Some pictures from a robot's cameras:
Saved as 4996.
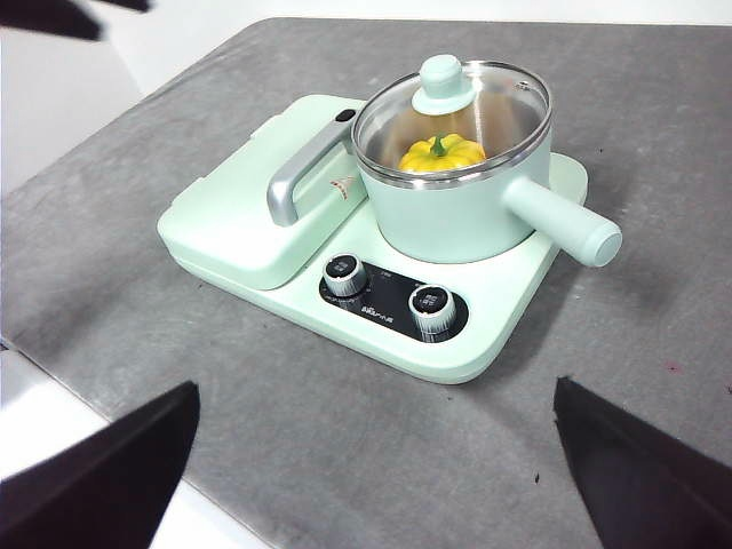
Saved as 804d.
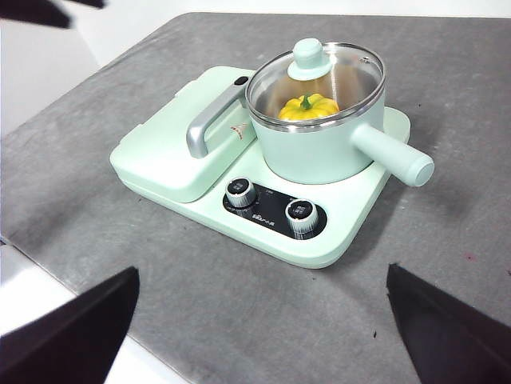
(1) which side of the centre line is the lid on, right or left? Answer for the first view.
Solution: right
